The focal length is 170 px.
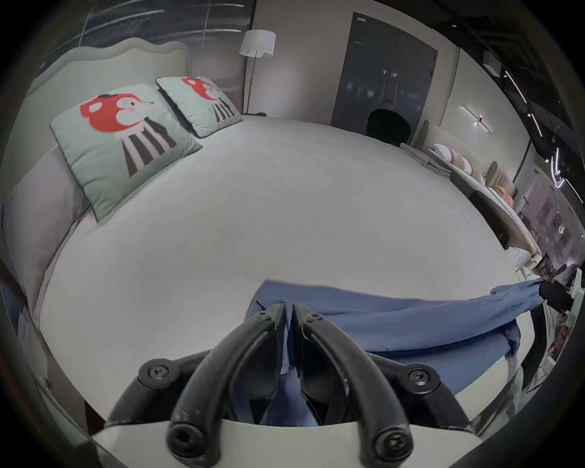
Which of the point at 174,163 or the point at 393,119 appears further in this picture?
the point at 393,119

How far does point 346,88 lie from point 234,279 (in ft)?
9.363

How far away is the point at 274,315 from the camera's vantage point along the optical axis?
9.5cm

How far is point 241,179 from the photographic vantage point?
37.9 cm

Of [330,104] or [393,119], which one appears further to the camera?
[330,104]

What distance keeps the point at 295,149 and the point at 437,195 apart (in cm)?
59.6

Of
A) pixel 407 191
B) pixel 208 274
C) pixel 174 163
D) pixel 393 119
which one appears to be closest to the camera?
pixel 208 274

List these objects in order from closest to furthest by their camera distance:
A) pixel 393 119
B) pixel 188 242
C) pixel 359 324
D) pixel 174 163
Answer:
pixel 359 324 < pixel 188 242 < pixel 174 163 < pixel 393 119

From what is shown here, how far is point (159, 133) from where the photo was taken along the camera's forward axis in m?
0.330

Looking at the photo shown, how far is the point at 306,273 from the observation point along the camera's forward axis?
9.10 inches

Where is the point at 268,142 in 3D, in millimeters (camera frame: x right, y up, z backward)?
(-92, 339, -586)

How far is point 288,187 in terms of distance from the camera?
0.374 meters

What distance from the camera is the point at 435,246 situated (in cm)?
31.0

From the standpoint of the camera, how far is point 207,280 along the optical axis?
0.205 m

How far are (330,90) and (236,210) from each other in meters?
2.672

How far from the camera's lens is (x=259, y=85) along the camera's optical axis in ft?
6.173

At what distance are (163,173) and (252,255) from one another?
38.4 centimetres

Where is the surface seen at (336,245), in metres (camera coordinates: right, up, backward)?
(0.069, -0.019, -0.274)

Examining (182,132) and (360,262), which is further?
(182,132)

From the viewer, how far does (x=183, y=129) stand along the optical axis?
16.86 inches

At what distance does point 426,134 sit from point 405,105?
562 millimetres

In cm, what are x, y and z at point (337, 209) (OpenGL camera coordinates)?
(9.0, 4.8, -34.2)

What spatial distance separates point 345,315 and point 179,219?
305mm
